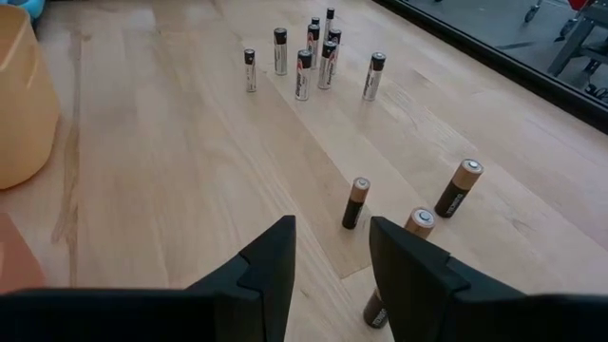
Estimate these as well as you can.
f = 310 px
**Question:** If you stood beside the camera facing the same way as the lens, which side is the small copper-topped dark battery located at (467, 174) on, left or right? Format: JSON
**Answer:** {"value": "right"}

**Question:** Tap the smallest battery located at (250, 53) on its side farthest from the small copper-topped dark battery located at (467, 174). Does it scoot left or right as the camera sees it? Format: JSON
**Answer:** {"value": "right"}

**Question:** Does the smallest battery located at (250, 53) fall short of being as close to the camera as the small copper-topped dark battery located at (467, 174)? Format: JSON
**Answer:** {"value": "yes"}

